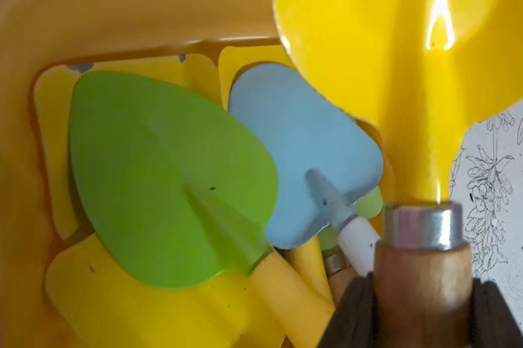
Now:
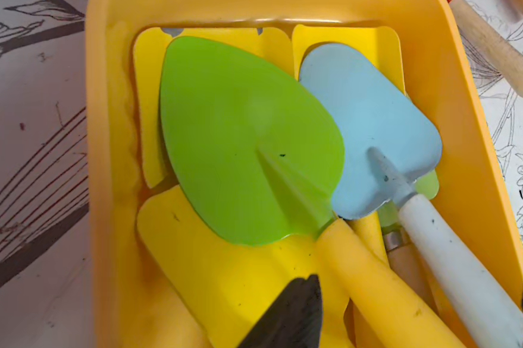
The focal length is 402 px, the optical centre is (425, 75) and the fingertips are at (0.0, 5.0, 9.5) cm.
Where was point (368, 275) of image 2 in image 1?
[301, 306]
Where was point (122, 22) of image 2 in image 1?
[16, 64]
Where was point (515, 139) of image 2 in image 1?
[465, 141]
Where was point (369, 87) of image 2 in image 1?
[305, 106]
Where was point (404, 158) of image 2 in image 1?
[345, 177]
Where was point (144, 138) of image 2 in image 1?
[53, 187]
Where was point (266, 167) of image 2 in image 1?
[195, 203]
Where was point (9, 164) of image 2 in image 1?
out of view
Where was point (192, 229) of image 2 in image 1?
[111, 279]
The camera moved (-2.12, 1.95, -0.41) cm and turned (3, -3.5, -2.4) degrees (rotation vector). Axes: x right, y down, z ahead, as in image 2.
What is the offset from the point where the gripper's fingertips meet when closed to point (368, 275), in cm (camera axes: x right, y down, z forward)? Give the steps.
Match in image 1: (301, 306)
Lens distortion: small
Corrected for the turn = (301, 306) rotated by (-3, 3.5, 2.4) degrees = (314, 325)
Disparity in x = 314 - 368 = -54 px
Pixels from centre = 314 - 425 = -111 px
Depth = (focal length × move right - pixels from centre × move ahead) / disparity = (402 × (-2.12) - (-111) × (-0.41)) / (-54) = (-852.24 - 45.51) / (-54) = -897.75 / (-54) = 16.6 cm
Right of the camera ≈ -2.3 cm
Down from the camera ≈ 7.7 cm
Offset = (right, down, depth) - fingertips = (-2.3, 7.7, 16.6) - (0.0, 5.0, 9.5) = (-2.3, 2.7, 7.1) cm
Would the fingertips close on that exact spot? no
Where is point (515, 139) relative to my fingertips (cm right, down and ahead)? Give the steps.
Match in image 1: (465, 141)
Lens distortion: small
Corrected for the turn = (465, 141) rotated by (-3, 3.5, 2.4) degrees = (487, 166)
Disparity in x = 487 - 515 = -28 px
Pixels from centre = 487 - 425 = 62 px
Depth = (focal length × move right - pixels from centre × move ahead) / disparity = (402 × (-2.12) - 62 × (-0.41)) / (-28) = (-852.24 - (-25.42)) / (-28) = -826.82 / (-28) = 29.5 cm
Right of the camera ≈ 6.7 cm
Down from the camera ≈ 4.4 cm
Offset = (right, down, depth) - fingertips = (6.7, 4.4, 29.5) - (0.0, 5.0, 9.5) = (6.7, -0.6, 20.0) cm
Would the fingertips close on that exact spot? no
